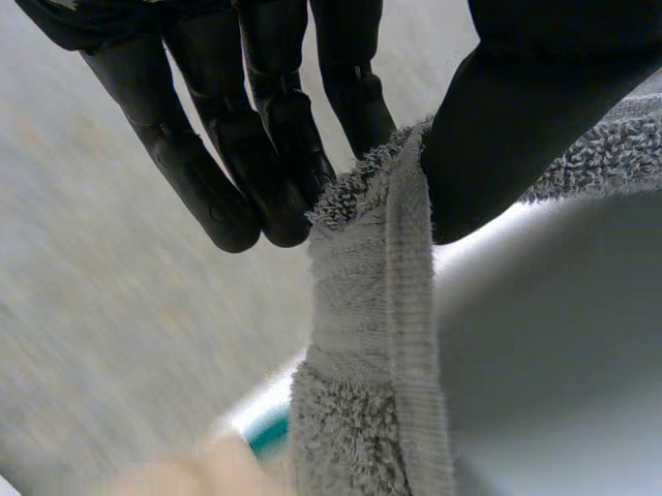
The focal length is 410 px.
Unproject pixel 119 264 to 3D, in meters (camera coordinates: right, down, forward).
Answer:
(-0.271, 0.016, 0.515)

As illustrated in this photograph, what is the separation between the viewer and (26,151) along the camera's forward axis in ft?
1.558

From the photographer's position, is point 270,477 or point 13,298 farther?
point 13,298

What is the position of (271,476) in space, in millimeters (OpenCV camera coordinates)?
(-36, 134, 239)

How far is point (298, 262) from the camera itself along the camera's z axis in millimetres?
581

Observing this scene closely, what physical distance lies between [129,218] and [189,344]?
0.183 meters

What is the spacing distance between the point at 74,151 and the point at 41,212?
84mm

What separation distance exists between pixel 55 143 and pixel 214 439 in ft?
1.370

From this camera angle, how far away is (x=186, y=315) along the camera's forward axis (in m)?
0.543

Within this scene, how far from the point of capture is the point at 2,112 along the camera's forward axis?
464 millimetres

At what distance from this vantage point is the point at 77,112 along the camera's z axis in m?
0.487

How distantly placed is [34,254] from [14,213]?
5.3 cm

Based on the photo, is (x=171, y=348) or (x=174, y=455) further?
(x=171, y=348)

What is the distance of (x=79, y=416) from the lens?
1.691 ft

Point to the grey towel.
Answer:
(362, 311)

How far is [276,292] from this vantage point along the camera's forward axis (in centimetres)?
57.5

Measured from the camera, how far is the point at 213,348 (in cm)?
55.6
